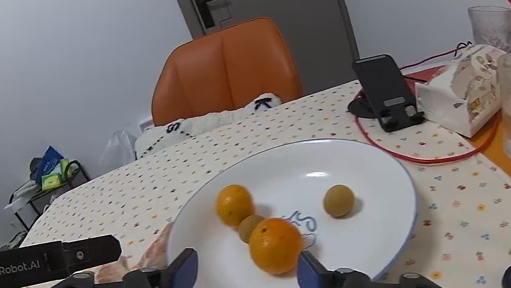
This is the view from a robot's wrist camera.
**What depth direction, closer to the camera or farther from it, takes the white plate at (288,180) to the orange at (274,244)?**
Closer.

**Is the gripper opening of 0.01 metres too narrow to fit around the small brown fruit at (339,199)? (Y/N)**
Y.

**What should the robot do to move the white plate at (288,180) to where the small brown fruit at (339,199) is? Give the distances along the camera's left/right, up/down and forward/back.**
Right by 0.034 metres; down by 0.016 metres; back by 0.068 metres.

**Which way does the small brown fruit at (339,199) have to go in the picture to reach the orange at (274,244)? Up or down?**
Down.

